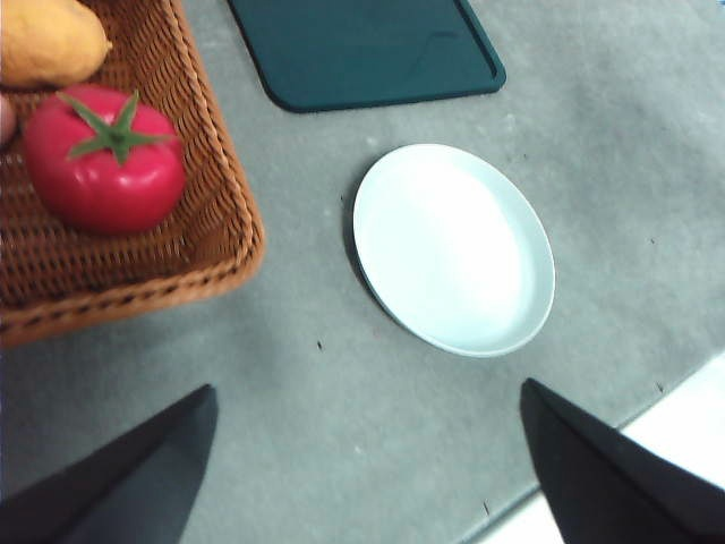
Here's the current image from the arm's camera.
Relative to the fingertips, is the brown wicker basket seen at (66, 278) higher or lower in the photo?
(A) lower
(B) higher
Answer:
B
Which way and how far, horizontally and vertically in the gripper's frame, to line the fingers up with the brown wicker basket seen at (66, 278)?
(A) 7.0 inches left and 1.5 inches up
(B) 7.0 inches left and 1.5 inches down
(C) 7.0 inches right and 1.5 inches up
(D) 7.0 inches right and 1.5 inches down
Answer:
B
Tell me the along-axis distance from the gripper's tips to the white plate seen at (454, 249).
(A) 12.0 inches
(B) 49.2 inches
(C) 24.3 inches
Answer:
A
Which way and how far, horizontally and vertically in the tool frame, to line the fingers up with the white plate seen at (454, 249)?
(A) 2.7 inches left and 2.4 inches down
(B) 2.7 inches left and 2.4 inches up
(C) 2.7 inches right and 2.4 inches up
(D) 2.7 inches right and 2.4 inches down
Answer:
D
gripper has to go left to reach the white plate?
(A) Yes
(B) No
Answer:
B
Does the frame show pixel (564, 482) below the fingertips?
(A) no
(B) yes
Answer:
B
